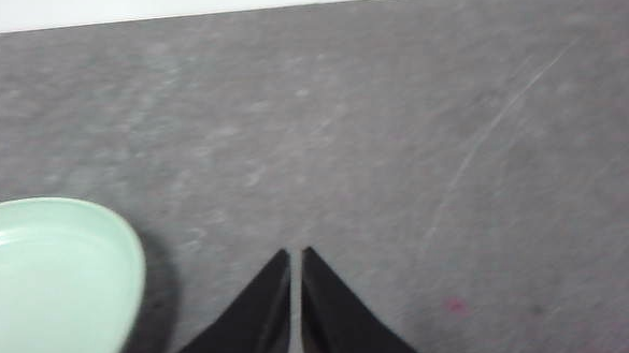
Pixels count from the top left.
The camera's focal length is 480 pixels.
- Cam view up-or-down from the gripper axis for the green plate at [32, 296]: down
- the green plate at [32, 296] left-right offset relative to the gripper: left: 6 inches
- remaining gripper advance to the green plate at [32, 296]: 5 inches
